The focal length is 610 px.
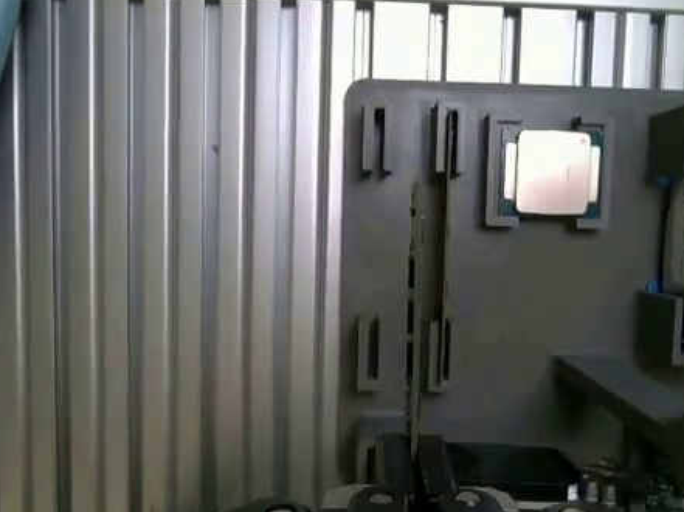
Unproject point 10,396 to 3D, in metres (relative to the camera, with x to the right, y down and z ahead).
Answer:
(-0.181, 0.077, 0.334)

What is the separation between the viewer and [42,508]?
1.103 feet

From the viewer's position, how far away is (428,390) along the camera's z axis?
0.31 m

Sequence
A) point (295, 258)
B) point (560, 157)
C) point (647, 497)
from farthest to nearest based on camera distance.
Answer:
point (295, 258)
point (560, 157)
point (647, 497)

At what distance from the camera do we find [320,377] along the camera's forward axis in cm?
33.4

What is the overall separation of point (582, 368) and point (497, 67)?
0.16 meters

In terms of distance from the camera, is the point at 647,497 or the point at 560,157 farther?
the point at 560,157

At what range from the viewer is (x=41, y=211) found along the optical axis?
13.02 inches

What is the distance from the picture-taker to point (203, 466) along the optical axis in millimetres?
336

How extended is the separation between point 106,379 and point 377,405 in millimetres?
149

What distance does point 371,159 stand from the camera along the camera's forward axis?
0.992ft

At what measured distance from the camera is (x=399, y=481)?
118mm

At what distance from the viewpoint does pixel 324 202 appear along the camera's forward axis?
1.081 ft

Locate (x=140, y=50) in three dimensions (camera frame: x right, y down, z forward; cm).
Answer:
(-10.7, -10.9, 33.0)

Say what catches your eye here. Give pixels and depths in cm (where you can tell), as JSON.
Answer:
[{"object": "ram", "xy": [411, 303]}, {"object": "grey holder", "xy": [515, 346], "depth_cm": 32.7}, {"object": "ribbed metal table", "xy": [174, 284], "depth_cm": 33.2}, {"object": "processor chip", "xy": [554, 176], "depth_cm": 30.9}]

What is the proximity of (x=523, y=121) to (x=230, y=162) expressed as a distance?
0.15 metres

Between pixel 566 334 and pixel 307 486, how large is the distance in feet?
0.54
